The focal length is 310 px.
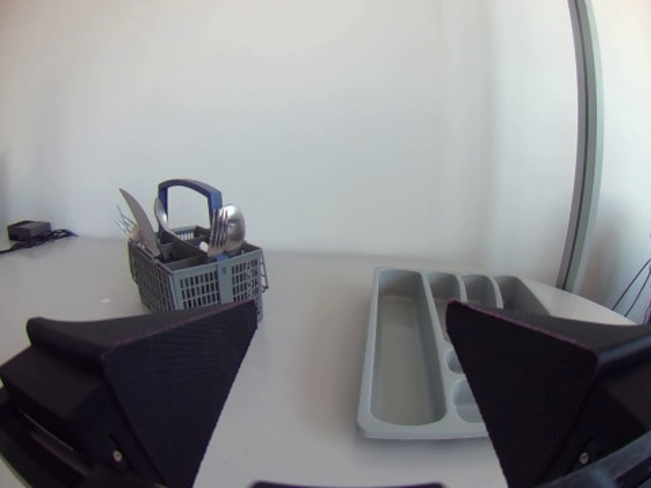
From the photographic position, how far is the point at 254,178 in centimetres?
78.6

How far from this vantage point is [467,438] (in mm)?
238

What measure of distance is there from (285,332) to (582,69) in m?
0.83

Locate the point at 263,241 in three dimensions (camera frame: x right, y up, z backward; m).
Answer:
(-0.169, 0.005, -0.833)

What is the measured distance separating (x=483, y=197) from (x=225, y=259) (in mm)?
688

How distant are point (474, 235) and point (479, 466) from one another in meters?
0.69

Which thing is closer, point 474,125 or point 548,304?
point 548,304

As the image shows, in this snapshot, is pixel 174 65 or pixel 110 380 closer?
pixel 110 380

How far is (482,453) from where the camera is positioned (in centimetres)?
21.5

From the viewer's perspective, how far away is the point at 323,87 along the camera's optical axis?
2.326ft

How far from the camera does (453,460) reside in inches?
8.45

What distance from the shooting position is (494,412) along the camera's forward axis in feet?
0.22

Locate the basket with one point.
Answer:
(195, 269)

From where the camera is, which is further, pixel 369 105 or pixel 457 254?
pixel 457 254

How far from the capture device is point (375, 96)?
0.71 metres

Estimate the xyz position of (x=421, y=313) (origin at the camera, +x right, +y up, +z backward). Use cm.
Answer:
(14.7, -11.0, -45.6)

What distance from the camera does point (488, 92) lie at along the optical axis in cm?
67.5

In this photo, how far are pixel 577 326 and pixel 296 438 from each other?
0.911ft
